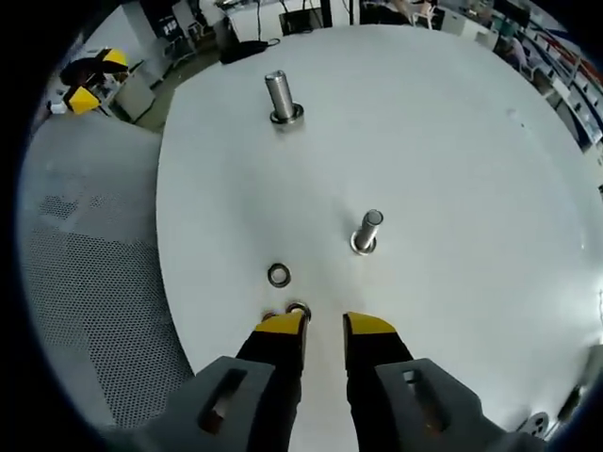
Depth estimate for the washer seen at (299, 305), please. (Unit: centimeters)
13.6 centimeters
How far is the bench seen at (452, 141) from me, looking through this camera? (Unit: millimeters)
168 millimeters
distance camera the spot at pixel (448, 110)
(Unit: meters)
0.184 meters
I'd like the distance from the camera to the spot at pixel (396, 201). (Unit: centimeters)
15.3 centimeters
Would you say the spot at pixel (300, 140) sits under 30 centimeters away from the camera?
Yes
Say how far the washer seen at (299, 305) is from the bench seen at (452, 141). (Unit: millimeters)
224 millimeters
